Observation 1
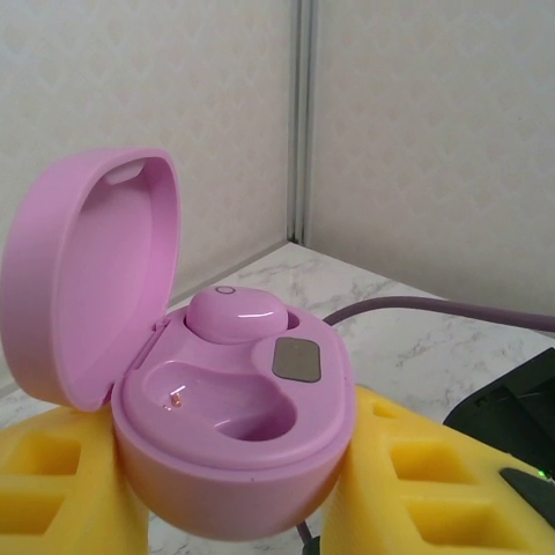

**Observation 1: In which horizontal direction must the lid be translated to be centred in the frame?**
Right

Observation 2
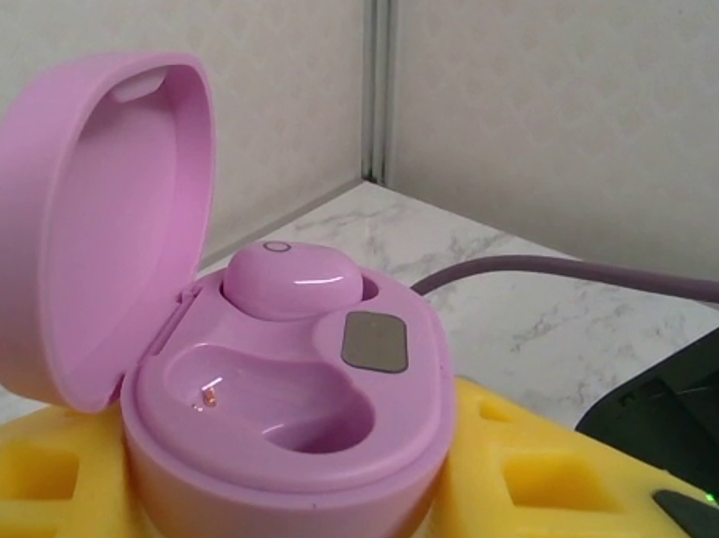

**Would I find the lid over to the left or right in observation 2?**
Left

